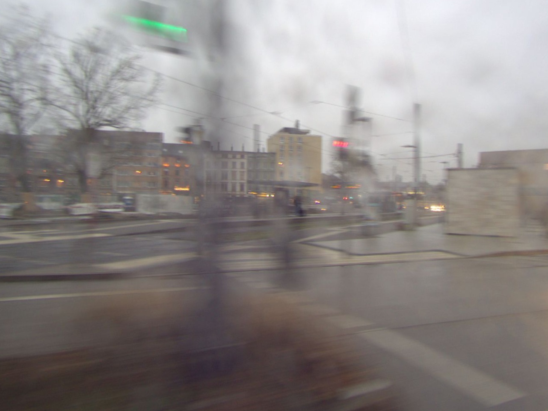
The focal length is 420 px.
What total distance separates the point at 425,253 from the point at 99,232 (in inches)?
505

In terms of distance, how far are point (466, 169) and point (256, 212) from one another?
18289 mm

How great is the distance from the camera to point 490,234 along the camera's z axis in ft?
60.9

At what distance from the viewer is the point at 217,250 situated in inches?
117

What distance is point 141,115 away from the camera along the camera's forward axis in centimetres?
4840

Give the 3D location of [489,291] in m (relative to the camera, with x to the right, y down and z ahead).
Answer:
(9.13, 3.53, 18.51)

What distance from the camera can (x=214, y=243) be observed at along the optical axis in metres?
2.94

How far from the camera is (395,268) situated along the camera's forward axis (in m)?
9.51

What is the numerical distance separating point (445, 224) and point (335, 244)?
8.19m

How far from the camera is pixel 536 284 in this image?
294 inches

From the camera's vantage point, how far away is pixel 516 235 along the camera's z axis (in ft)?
59.3

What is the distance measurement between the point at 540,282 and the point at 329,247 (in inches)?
232

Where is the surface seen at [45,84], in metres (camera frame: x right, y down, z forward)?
(-8.59, -4.36, 15.35)

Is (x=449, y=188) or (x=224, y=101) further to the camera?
(x=449, y=188)

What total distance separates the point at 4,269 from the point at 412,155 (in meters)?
22.4

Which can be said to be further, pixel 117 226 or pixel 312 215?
pixel 312 215

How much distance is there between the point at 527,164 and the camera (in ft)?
166

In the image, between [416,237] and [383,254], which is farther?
[416,237]

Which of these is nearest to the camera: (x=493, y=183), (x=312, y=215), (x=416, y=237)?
(x=416, y=237)

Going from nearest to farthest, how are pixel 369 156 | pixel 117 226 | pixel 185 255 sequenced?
pixel 185 255 < pixel 369 156 < pixel 117 226

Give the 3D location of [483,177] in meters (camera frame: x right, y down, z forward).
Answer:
(9.05, -1.19, 18.76)

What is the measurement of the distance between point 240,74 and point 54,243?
15358 millimetres

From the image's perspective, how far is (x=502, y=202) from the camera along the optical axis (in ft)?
60.4
